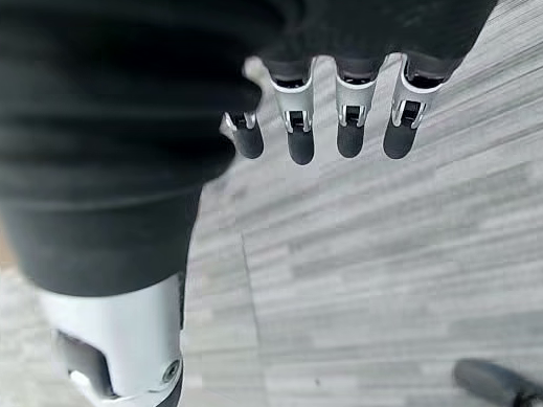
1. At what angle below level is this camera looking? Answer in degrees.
52°
